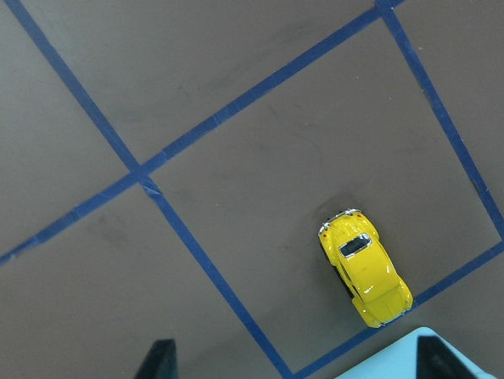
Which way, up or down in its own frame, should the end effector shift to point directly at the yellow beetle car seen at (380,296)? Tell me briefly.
It's down in the gripper's frame.
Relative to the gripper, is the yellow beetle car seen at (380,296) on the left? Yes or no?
No.
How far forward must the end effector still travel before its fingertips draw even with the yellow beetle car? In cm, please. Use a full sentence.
Counting only the direction the gripper points, the yellow beetle car is ahead of the jaw tips by 16.2 centimetres.
